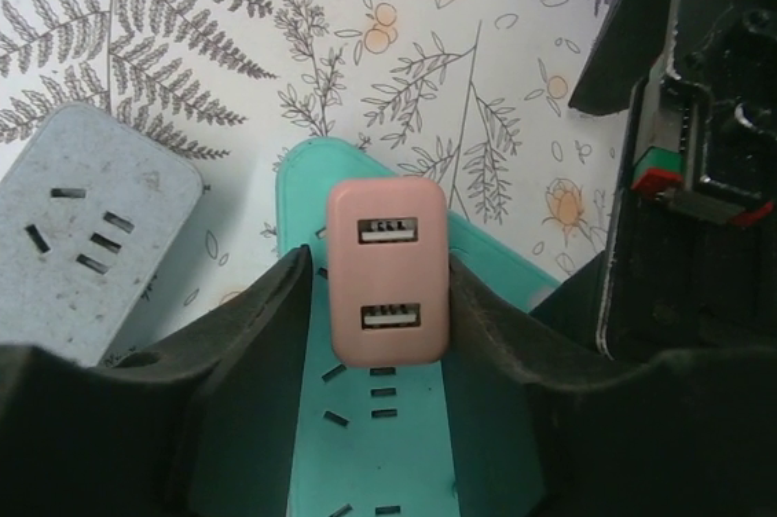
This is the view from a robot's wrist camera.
As pictured, are the gripper fingers to the left or the right of the grey power strip at (66,239)? Answer: right
Taking the teal power strip at (382,472) as the fixed target, in which direction, right or left, must the grey power strip at (66,239) travel within the frame? Answer: right
The grey power strip at (66,239) is the goal: which vertical direction on screen gets the teal power strip at (382,472) there? Answer: up
